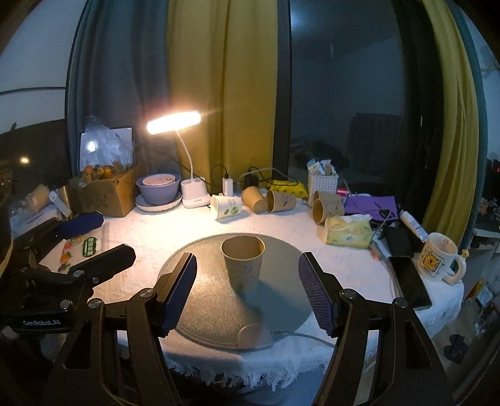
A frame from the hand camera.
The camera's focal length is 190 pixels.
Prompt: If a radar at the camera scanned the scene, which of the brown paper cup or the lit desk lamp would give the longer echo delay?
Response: the lit desk lamp

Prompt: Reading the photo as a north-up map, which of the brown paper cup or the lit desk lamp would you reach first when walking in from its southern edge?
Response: the brown paper cup

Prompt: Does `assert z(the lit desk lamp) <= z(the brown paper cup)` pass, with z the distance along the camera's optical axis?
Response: no

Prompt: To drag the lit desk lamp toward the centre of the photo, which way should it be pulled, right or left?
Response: right

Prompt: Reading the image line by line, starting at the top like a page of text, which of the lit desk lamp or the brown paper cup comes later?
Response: the brown paper cup

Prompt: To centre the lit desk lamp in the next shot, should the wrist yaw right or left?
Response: left

